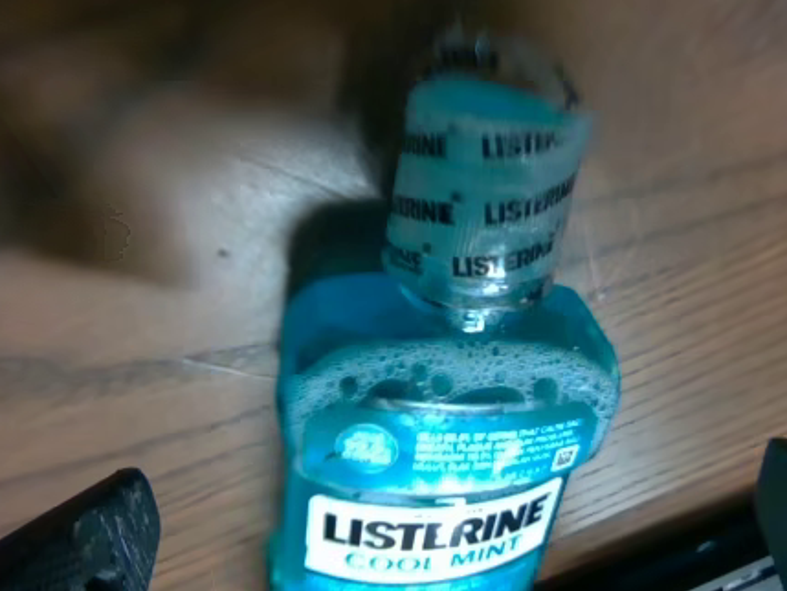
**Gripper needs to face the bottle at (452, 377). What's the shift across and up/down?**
right 0.2 centimeters, then up 1.5 centimeters

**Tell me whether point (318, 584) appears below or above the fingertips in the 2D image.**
below

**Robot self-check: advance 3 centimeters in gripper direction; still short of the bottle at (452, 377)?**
nope

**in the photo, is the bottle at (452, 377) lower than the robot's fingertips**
nope

